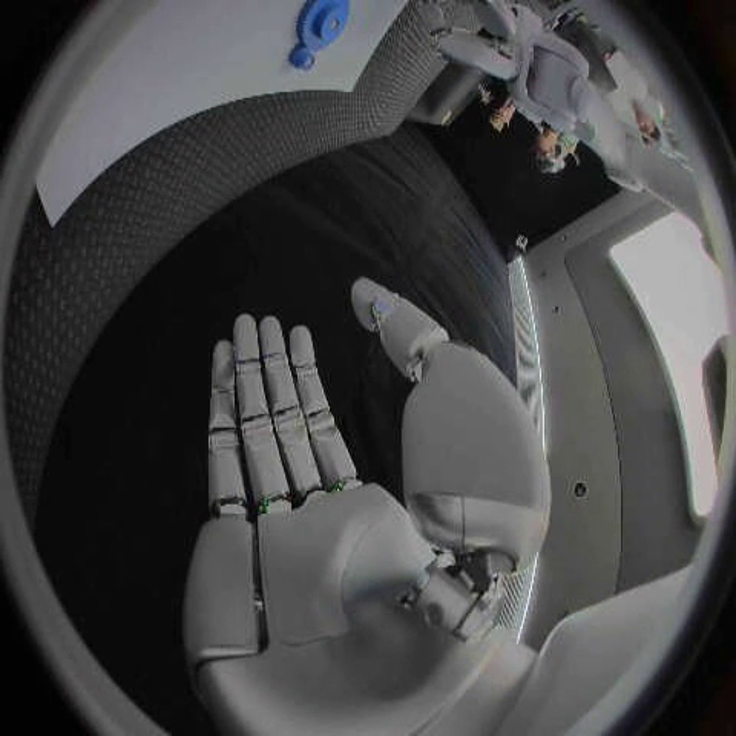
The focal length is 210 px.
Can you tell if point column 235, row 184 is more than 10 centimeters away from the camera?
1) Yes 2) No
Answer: 1)
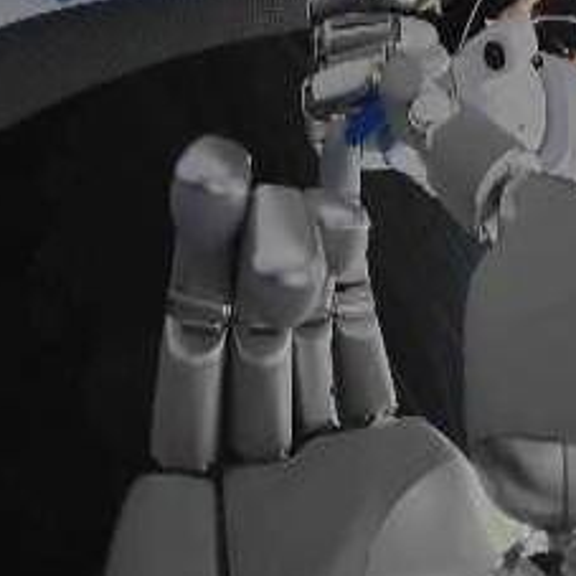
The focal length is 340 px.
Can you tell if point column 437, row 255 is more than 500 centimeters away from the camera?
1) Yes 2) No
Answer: 2)
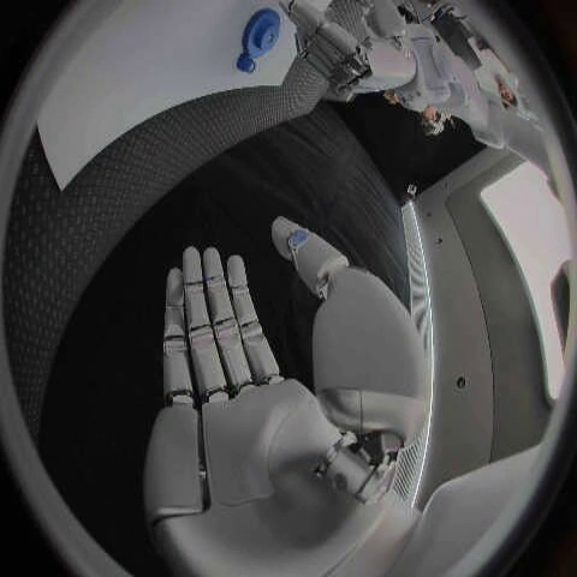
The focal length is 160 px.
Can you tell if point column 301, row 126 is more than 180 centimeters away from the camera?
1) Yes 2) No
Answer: 2)
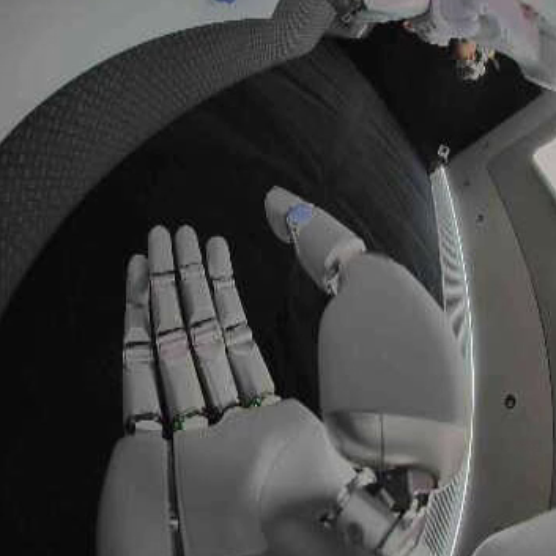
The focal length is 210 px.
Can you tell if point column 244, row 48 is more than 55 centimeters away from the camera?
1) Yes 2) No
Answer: 2)
